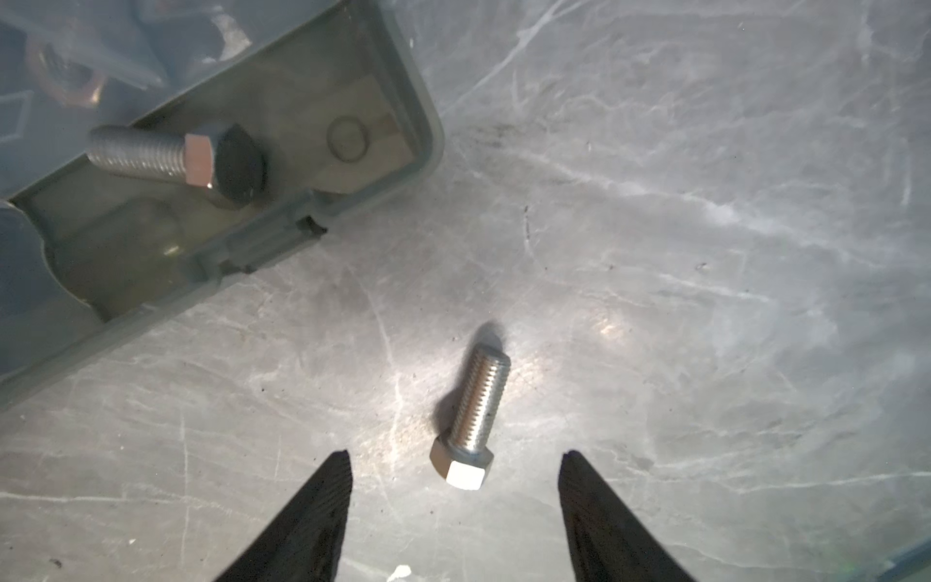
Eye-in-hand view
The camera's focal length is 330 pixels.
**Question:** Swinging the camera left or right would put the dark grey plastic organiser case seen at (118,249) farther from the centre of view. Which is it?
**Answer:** right

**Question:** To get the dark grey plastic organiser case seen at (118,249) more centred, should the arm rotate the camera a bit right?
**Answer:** no

